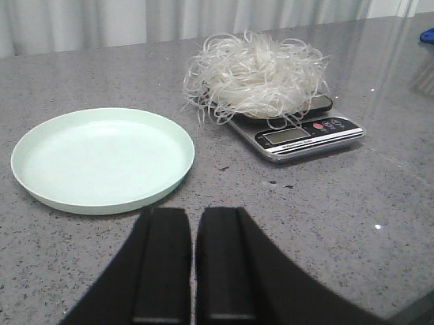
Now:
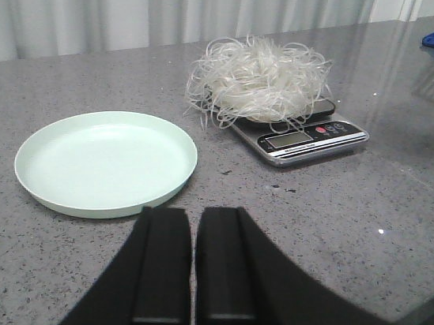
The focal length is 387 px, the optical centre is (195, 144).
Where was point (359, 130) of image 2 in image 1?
[356, 126]
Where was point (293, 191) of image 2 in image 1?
[290, 187]
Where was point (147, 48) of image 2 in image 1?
[145, 44]
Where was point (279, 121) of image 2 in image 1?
[276, 117]
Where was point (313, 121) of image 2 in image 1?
[310, 117]
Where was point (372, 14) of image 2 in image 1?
[370, 10]
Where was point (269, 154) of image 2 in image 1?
[266, 150]
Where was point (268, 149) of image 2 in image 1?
[265, 145]
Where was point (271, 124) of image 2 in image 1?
[268, 120]
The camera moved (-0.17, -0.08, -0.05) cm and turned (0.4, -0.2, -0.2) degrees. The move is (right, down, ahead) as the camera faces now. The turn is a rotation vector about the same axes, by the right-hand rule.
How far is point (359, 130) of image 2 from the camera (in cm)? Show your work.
In image 1: (356, 126)
Lens distortion: small
With the camera's turn undone = (356, 126) rotated by (-0.4, 0.2, 0.2) degrees = (358, 129)
Parallax in x = 358 − 359 = -1 px, too small to triangulate
Depth by eye ≈ 47.9 cm
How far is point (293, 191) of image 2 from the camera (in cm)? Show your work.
In image 1: (290, 187)
Lens distortion: small
With the camera's turn undone = (290, 187) rotated by (-0.4, 0.2, 0.2) degrees = (291, 190)
Parallax in x = 291 − 293 = -2 px, too small to triangulate
Depth by eye ≈ 40.0 cm
